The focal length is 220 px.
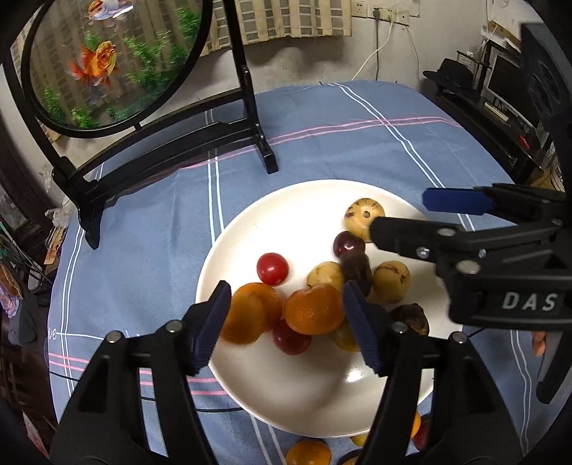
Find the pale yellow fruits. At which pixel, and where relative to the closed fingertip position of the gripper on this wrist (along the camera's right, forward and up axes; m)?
[390,281], offset (0.091, 0.041, -0.013)

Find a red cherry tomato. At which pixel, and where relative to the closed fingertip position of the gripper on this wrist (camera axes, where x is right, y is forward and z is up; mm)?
(272, 268), offset (-11, 65, -3)

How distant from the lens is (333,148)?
0.315m

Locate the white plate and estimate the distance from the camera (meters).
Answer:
(286, 401), 0.143 meters

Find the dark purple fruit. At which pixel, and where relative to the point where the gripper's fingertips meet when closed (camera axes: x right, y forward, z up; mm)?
[356, 270], offset (57, 37, 0)

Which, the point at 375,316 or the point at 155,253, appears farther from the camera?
the point at 155,253

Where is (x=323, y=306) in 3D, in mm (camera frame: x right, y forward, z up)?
(26, 142, -54)

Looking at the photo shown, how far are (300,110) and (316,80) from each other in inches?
26.12

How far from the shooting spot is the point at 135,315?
201mm

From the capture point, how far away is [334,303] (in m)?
0.144

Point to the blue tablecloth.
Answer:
[322, 143]

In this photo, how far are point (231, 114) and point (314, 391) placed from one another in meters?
0.483

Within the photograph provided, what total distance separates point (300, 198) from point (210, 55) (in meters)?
0.828

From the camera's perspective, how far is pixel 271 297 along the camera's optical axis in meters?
0.173

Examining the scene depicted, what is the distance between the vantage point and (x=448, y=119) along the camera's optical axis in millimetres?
352

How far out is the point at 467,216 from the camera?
0.220 meters

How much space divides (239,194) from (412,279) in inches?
9.51

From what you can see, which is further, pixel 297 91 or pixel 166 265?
pixel 297 91

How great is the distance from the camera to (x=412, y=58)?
750mm

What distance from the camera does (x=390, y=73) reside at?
2.718ft

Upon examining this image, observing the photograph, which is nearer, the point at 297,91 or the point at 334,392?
the point at 334,392

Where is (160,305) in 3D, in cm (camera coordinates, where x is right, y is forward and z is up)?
(-14.3, 21.0, -9.0)
